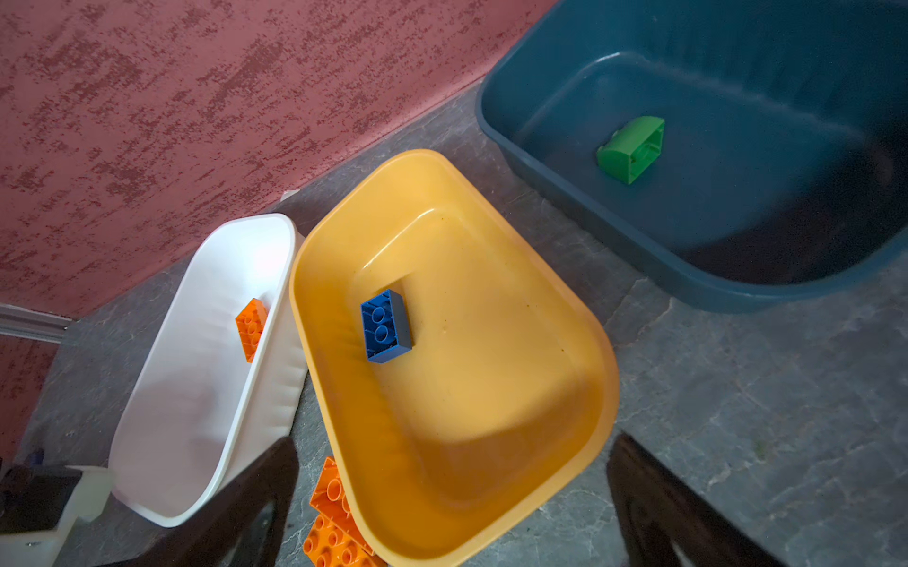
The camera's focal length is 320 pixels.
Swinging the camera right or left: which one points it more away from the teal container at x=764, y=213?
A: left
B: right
A: left
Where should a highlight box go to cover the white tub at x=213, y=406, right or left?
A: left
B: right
A: left
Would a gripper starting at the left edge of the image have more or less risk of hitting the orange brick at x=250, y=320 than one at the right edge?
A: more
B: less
A: more
